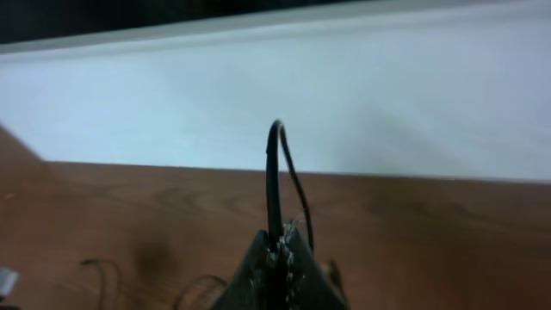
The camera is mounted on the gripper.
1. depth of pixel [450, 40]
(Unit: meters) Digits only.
0.41
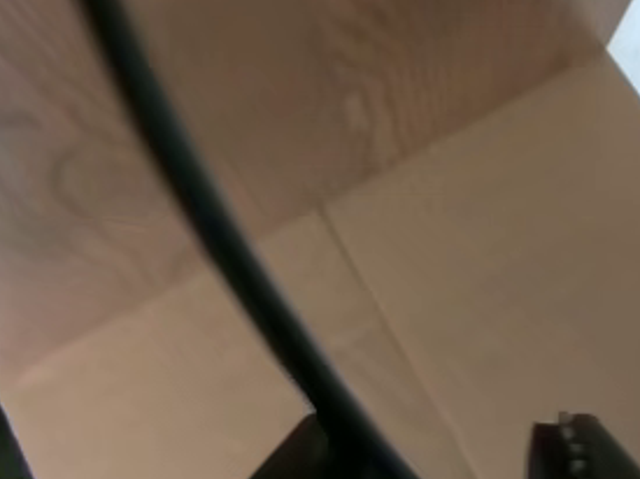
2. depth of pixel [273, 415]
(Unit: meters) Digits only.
0.87
